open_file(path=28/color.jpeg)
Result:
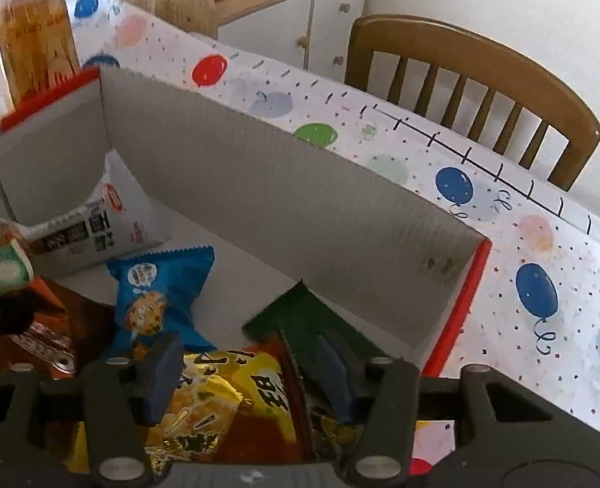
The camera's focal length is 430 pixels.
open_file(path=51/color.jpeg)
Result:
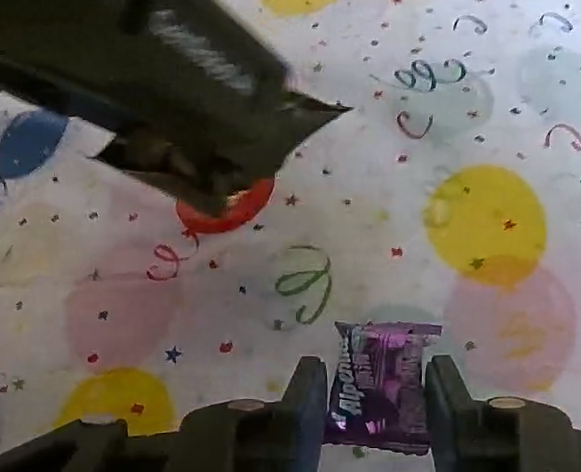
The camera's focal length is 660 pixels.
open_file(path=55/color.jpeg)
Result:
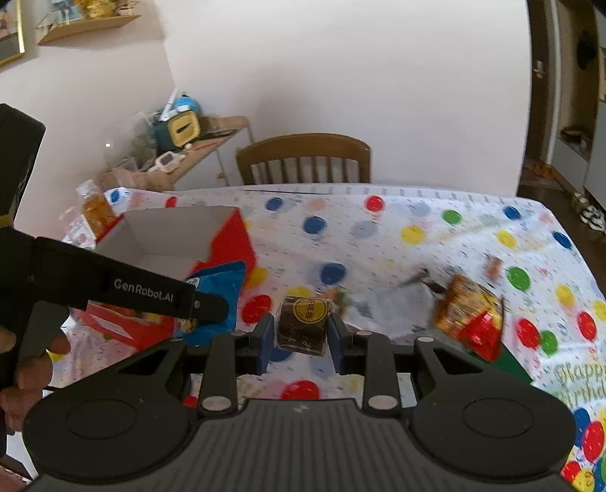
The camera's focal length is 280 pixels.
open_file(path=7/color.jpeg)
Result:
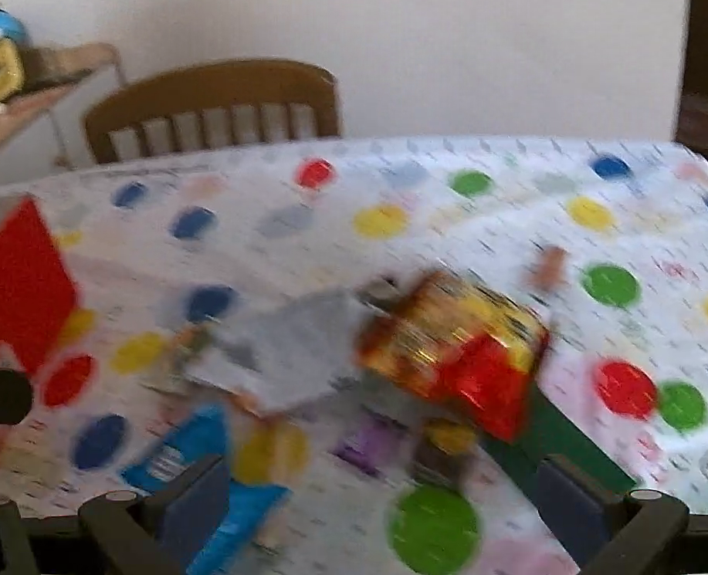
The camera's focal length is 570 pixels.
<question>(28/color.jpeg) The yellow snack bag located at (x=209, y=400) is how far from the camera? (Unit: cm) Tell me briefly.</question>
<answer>About 16.6 centimeters.</answer>
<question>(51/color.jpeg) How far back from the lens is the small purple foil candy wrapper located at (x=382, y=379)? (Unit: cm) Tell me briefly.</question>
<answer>About 13.3 centimeters from the camera.</answer>
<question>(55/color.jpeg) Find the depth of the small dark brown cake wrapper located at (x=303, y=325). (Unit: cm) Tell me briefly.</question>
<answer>Roughly 13.3 centimeters from the viewpoint.</answer>
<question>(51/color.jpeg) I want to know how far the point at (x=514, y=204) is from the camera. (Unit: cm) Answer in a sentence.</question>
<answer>The depth is 21.6 centimeters.</answer>
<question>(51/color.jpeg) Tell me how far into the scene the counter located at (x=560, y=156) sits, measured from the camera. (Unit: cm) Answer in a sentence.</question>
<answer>It's roughly 22.6 centimeters from the lens.</answer>
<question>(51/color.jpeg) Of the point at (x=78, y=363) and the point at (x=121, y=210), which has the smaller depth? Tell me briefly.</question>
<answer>The point at (x=78, y=363), by the look of it.</answer>
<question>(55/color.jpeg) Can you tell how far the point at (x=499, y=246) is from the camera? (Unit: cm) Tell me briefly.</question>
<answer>38.9 centimeters or so.</answer>
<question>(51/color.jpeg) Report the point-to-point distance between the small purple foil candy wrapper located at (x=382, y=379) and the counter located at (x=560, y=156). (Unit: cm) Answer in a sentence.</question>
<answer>I'd say 13.5 centimeters.</answer>
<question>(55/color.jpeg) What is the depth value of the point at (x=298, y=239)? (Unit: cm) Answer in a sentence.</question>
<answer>I'd say 48.5 centimeters.</answer>
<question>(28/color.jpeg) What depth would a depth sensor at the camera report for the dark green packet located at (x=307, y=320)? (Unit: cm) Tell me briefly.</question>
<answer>26.2 centimeters, roughly.</answer>
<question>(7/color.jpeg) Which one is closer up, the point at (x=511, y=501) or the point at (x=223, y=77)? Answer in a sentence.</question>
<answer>It's the point at (x=511, y=501).</answer>
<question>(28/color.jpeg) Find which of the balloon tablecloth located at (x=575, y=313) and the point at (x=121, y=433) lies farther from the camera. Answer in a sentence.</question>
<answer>I think the balloon tablecloth located at (x=575, y=313).</answer>
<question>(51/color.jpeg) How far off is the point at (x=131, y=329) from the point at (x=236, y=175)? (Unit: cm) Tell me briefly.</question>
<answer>8.1 centimeters or so.</answer>
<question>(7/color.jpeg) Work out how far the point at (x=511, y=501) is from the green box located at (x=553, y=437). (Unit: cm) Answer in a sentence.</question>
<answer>I get 4.2 centimeters.</answer>
